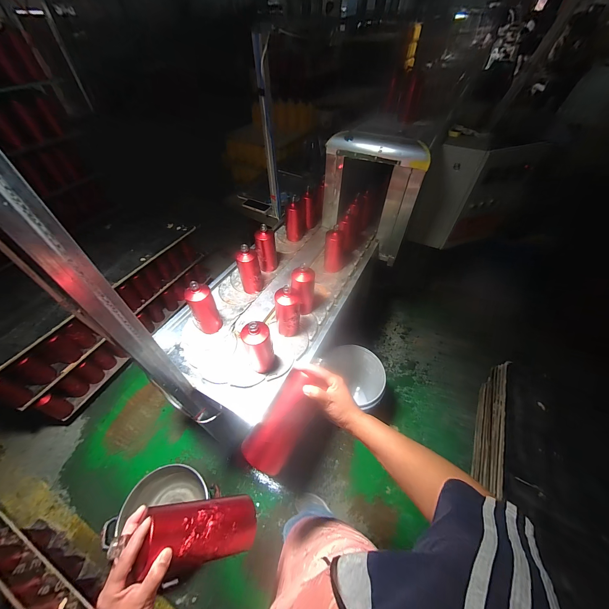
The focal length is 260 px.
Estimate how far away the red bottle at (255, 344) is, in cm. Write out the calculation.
Opposite edges: (250, 321), (269, 372)
True size ≈ 16.4 cm
Size in pixels = √((269 - 250)² + (372 - 321)²) = 54 px
Distance from the camera = focal length · true size / size in pixels = 260 · 16.4 / 54 = 79.0 cm
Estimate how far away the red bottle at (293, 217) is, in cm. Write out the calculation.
Opposite edges: (293, 196), (296, 242)
True size ≈ 22.4 cm
Size in pixels = √((296 - 293)² + (242 - 196)²) = 46 px
Distance from the camera = focal length · true size / size in pixels = 260 · 22.4 / 46 = 126.6 cm
